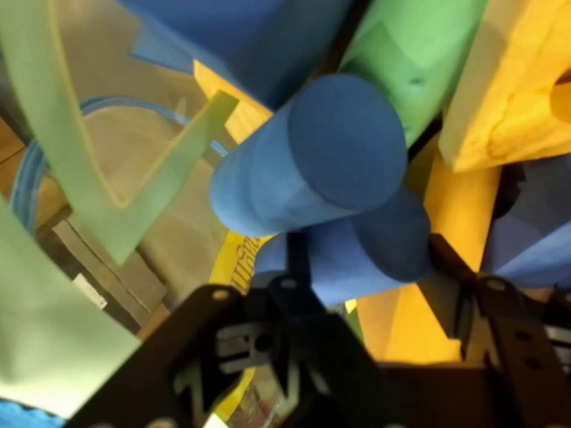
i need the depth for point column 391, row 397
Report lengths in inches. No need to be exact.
About 3 inches.

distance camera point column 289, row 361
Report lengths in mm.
104 millimeters from the camera.

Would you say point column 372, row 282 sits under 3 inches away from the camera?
no

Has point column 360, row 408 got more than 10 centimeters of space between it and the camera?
no

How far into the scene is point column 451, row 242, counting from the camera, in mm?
It's roughly 167 millimeters from the lens.

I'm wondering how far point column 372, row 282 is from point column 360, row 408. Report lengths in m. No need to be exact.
Straight line: 0.09 meters.

